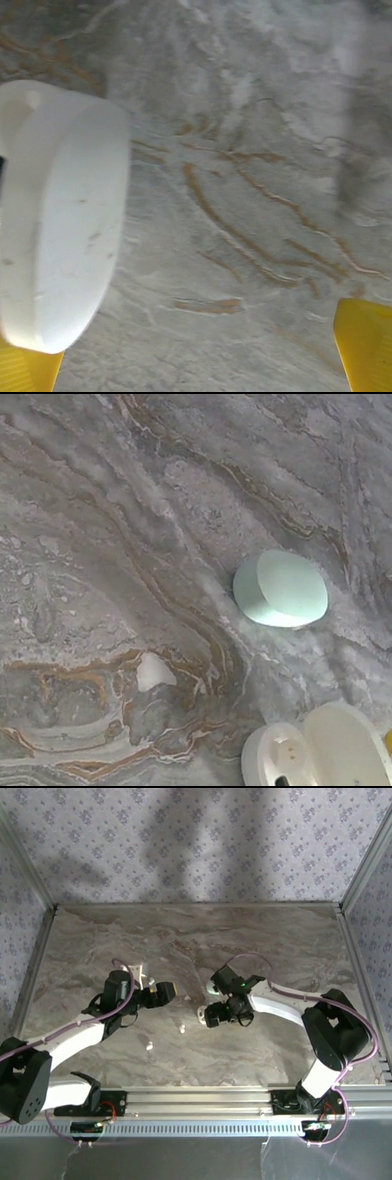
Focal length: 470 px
Input: To get the tool pointing straight at the charging case seen at (321, 774), which way do I go and by how much?
(A) 6.8 centimeters to the right, 11.5 centimeters down (B) 6.8 centimeters to the left, 11.5 centimeters down (C) 6.8 centimeters to the right, 11.5 centimeters up (D) 6.8 centimeters to the left, 11.5 centimeters up
Output: A
Input: How much further along its pointing direction must the tool tip go to reach the level of the charging case seen at (321, 774)?
(A) 9.7 centimeters (B) 16.3 centimeters
Output: A
Input: Is the closed pale green oval case seen at (281, 589) on the gripper's right or left side?
(A) right (B) left
Output: A
Input: Quick check: fingertips to the closed pale green oval case seen at (281, 589), along the approach axis, how far?
(A) 30.8 centimeters (B) 16.0 centimeters (C) 114.5 centimeters (D) 59.4 centimeters
Output: B
